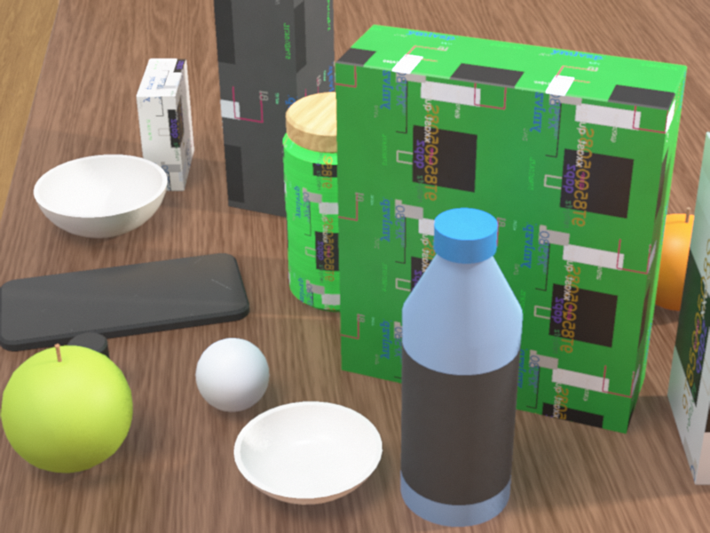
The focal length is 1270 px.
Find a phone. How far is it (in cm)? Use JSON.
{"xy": [122, 301], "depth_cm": 83.5}
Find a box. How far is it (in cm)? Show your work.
Pixel: (167, 119)
Endpoints: (159, 60), (171, 190)
Size in the image = sqrt((171 - 159)**2 + (190 - 60)**2) = 131 px
Physical size ~ 10.3 cm
Distance = focal length * physical size / size in the image = 1270 * 10.3 / 131 = 99.9 cm
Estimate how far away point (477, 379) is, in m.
0.614
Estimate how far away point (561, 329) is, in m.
0.706
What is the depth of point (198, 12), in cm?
130.7
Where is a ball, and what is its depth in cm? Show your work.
Pixel: (232, 375)
Endpoints: (196, 374), (268, 374)
Size in the image = 268 - 196 = 72 px
Physical size ~ 4.1 cm
Distance = focal length * physical size / size in the image = 1270 * 4.1 / 72 = 72.3 cm
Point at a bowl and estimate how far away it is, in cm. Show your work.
Pixel: (308, 452)
Endpoints: (234, 453), (381, 453)
Size in the image = 381 - 234 = 147 px
Physical size ~ 7.9 cm
Distance = focal length * physical size / size in the image = 1270 * 7.9 / 147 = 68.3 cm
